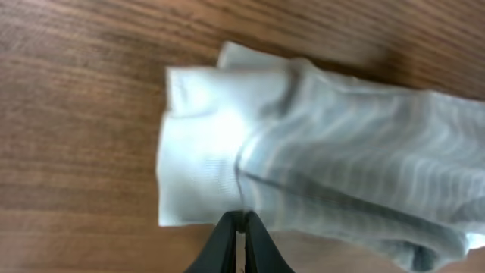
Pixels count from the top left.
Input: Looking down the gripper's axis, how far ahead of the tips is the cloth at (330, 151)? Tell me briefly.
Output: 3.0 cm.
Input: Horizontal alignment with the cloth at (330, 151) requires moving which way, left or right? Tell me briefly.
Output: right
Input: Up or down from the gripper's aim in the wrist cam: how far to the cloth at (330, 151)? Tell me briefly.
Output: 1.5 cm up relative to the gripper axis.
